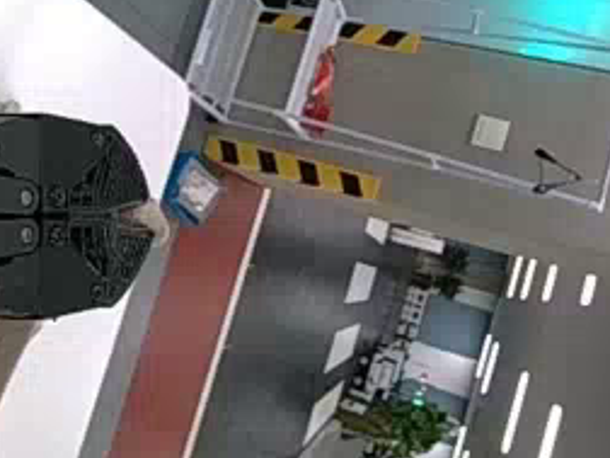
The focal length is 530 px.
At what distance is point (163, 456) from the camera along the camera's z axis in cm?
289.2

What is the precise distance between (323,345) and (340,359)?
1.465 meters

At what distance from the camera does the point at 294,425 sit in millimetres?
5841

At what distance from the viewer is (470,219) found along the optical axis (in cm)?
198.5

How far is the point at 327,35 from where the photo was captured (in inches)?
79.11

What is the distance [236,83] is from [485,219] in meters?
1.205

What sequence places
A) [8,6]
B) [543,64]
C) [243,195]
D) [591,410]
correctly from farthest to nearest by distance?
[591,410] → [243,195] → [543,64] → [8,6]

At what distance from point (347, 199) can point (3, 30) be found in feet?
6.547

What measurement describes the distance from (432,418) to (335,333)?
3772 mm

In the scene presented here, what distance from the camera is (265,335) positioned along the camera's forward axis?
4.000m

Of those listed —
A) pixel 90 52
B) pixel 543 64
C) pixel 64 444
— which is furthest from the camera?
pixel 543 64

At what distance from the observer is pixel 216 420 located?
139.43 inches

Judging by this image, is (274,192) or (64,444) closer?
(64,444)

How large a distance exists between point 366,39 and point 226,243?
1309 millimetres

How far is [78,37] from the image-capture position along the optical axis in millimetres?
463

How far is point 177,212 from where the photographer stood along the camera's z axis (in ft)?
7.189

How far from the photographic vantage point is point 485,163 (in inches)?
78.50

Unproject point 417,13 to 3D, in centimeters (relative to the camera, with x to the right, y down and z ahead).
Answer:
(46.3, -88.7, 211.4)

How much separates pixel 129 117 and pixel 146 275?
1.741 m

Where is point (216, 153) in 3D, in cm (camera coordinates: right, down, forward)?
(-38.9, -33.3, 233.2)

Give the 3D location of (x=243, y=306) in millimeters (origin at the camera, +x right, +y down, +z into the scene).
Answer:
(-398, 502, 3439)

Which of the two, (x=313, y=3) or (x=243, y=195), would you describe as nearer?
(x=313, y=3)

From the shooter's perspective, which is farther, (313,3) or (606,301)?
(606,301)
